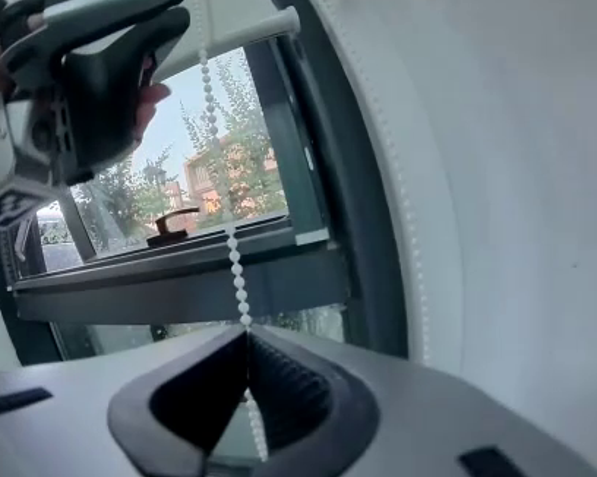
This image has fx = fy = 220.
> Need depth of the surface at 79,321 from the camera. Measure in cm. Leave out the unit.
25.7
> Estimate the distance that separates the surface at 366,234 and the surface at 103,290. Measure in cm. Leave out the unit.
35.5
> Say which is more distant from the camera: the surface at 366,234 or the surface at 78,63.
surface at 366,234
> Distance of the surface at 66,138 from the lens? Measure in cm. Leave out the unit.
8.3
